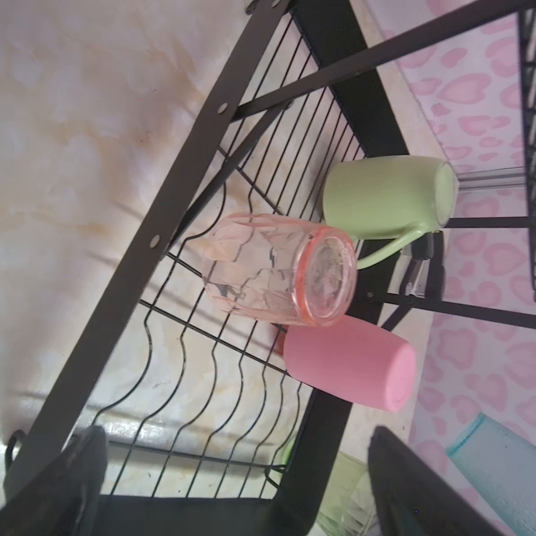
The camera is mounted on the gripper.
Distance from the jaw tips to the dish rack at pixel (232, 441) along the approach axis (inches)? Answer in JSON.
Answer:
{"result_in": 5.9}
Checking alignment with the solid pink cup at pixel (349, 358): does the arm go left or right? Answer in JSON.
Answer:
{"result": "right"}
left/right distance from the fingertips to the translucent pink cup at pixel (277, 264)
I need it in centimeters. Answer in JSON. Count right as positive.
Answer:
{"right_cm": 2.9}
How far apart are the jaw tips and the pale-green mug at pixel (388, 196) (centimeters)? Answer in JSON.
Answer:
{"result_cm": 26.9}
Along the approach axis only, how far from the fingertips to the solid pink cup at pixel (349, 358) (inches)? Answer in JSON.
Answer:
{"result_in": 5.8}
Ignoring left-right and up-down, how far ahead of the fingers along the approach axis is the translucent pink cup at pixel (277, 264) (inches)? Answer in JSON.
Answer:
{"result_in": 4.3}
